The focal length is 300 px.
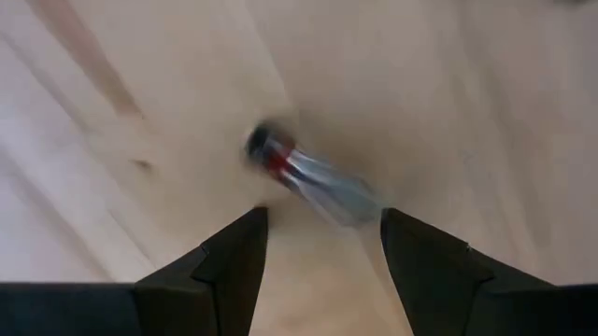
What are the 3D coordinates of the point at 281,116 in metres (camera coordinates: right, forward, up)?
(-0.006, 0.099, 0.018)

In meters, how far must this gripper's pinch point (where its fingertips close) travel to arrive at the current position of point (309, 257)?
0.02

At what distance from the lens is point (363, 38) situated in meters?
0.09

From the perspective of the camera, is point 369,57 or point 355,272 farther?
point 355,272

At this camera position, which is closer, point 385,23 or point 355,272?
point 385,23

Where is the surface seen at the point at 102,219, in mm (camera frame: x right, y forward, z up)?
(-69, 105, -17)

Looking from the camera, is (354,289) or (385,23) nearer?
(385,23)

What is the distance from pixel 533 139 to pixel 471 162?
24 millimetres

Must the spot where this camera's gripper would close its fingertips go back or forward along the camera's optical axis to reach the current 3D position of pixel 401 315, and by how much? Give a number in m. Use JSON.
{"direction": "forward", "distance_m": 0.020}

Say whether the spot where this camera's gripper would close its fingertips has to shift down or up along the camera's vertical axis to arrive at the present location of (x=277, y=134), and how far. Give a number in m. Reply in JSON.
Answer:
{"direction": "up", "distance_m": 0.031}

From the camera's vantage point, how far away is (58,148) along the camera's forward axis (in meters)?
0.10

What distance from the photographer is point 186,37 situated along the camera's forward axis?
3.52 inches

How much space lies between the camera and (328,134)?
10.2 centimetres

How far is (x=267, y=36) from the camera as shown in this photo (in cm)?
9.1

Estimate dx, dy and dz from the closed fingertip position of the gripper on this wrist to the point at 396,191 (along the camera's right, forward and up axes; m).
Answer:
(0.025, 0.002, 0.011)

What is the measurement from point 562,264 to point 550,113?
2.73 inches

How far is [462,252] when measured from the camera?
71mm

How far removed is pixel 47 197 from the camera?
0.10 metres

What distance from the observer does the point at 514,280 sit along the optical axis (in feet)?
0.19

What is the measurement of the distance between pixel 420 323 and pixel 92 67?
11.9cm

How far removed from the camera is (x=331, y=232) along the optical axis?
0.375 ft

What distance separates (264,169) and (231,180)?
0.01 metres

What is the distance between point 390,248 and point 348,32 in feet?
0.23

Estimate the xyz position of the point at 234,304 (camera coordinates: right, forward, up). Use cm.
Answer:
(-1.5, 7.0, -3.1)

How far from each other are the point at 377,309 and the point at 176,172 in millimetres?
98
